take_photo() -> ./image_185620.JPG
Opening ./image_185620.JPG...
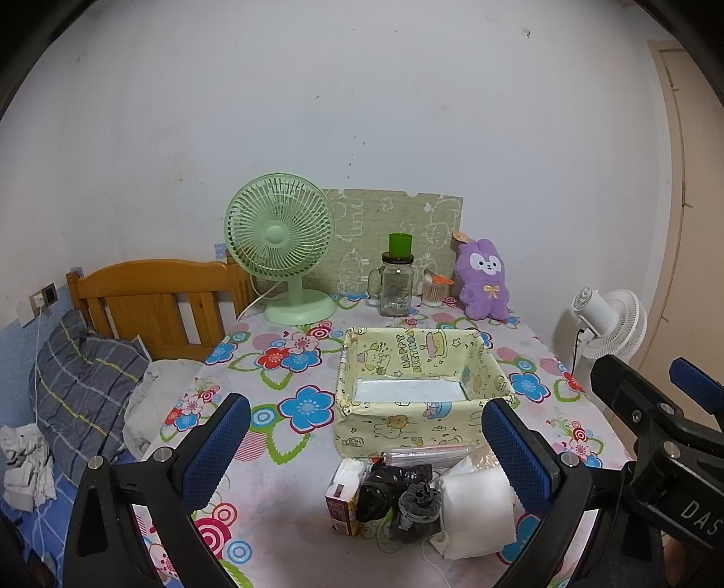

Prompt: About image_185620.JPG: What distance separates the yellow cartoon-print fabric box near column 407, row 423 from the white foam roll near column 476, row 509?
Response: 11.5 cm

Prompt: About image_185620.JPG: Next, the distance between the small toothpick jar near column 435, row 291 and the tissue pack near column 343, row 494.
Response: 56.9 cm

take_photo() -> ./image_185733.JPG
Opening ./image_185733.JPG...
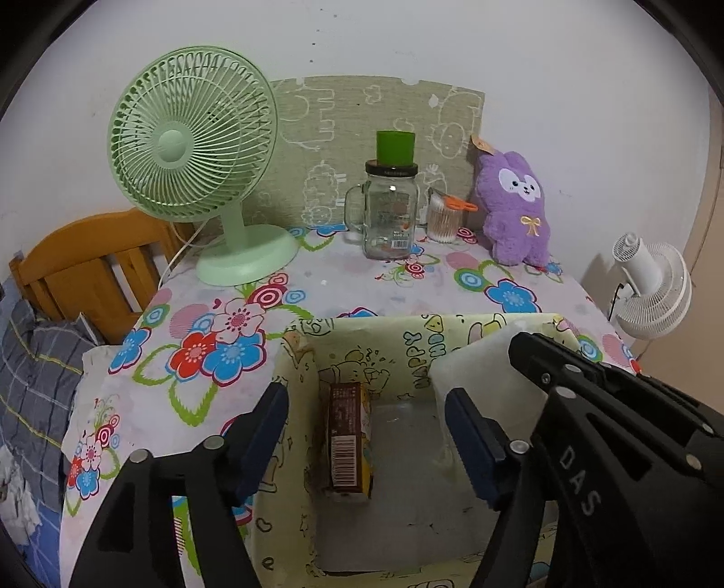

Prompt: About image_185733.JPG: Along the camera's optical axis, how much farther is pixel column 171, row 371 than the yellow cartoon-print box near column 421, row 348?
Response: 6.9 cm

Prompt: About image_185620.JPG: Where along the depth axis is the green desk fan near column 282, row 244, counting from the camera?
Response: 48.0 cm

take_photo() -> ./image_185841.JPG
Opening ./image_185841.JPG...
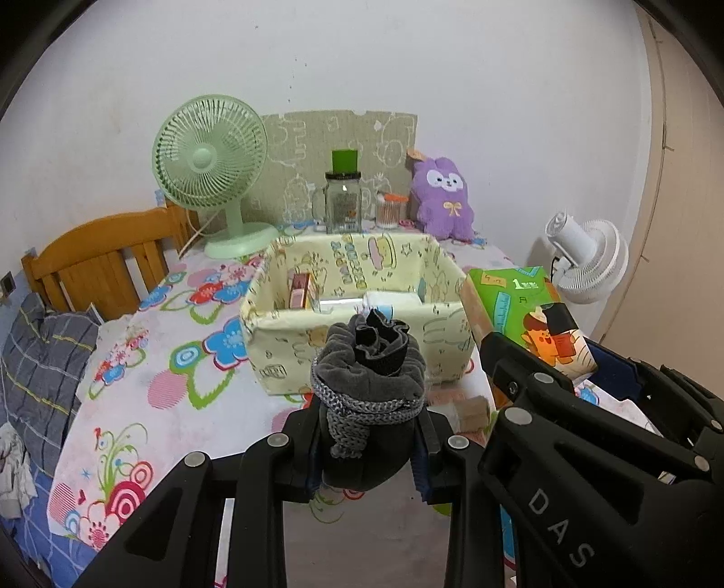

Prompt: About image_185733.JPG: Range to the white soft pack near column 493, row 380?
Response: 14.1 cm

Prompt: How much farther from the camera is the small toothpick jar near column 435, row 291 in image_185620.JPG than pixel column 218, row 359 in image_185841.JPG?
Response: 40.1 cm

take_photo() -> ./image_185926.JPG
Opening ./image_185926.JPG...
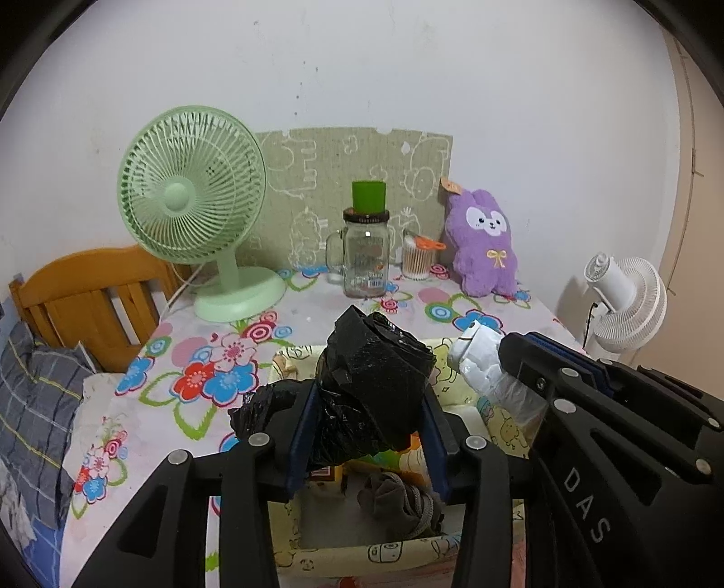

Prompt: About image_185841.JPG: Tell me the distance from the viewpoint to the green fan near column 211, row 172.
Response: 36.2 cm

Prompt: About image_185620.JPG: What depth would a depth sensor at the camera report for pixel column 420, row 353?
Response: 40.1 cm

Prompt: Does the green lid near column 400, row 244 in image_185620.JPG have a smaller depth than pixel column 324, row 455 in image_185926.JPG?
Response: no

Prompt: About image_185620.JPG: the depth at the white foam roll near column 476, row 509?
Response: 19.8 cm

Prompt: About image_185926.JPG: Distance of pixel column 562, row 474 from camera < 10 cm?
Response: yes

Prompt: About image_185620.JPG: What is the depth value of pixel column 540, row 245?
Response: 71.1 cm

